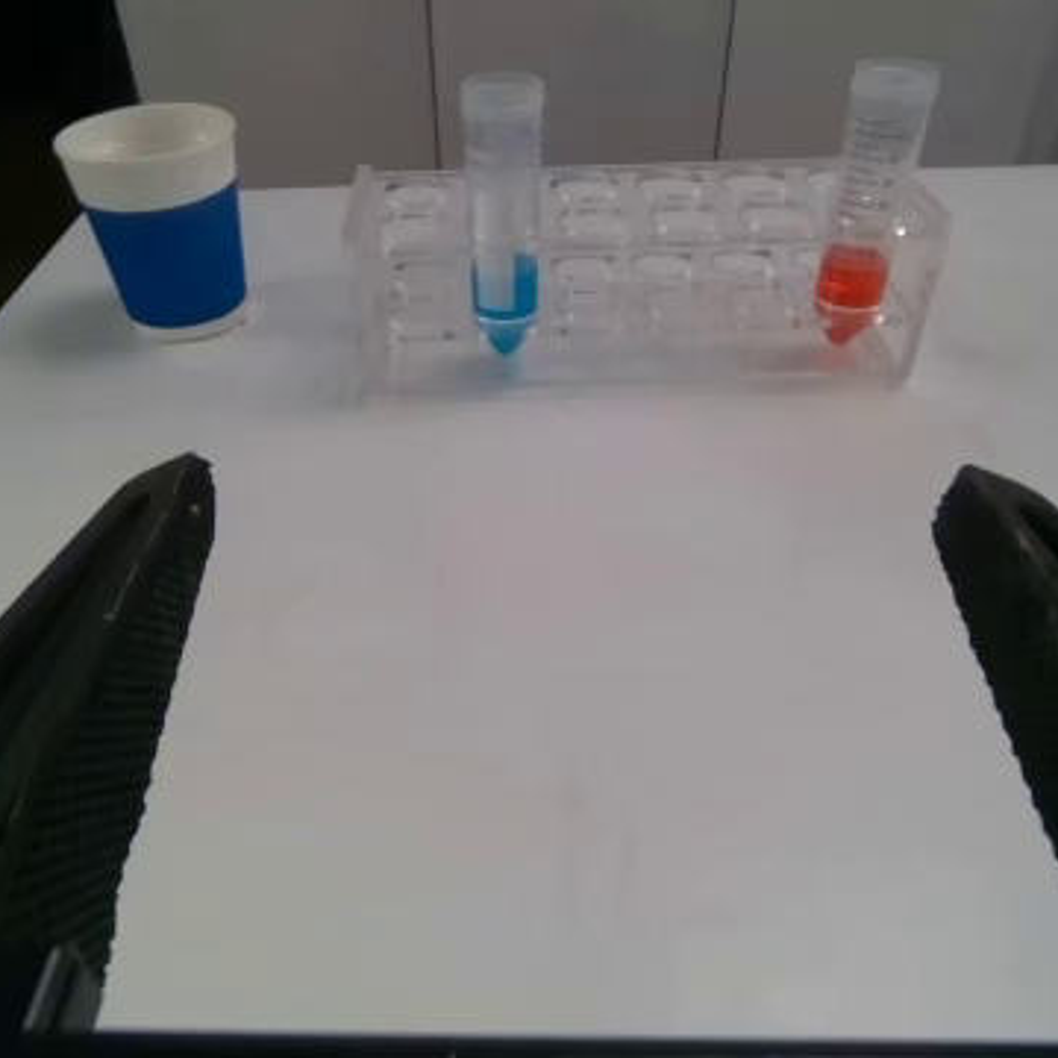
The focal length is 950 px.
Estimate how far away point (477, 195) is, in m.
0.376
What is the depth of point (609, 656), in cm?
30.0
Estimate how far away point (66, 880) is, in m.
0.076
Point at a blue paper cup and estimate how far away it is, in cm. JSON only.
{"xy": [186, 274], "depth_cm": 43.6}
